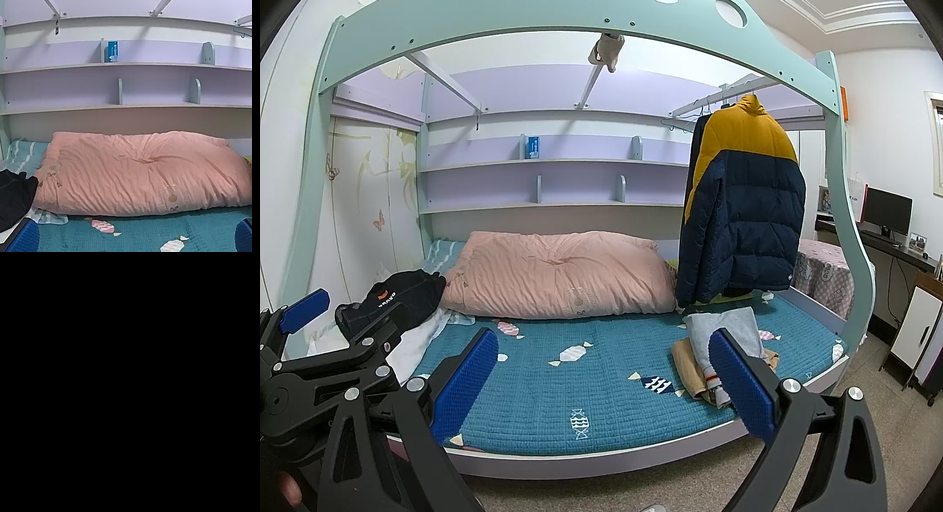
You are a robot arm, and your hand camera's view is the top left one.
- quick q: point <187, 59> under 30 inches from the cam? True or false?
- False
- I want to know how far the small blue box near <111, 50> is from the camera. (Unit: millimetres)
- 1343 millimetres or so.
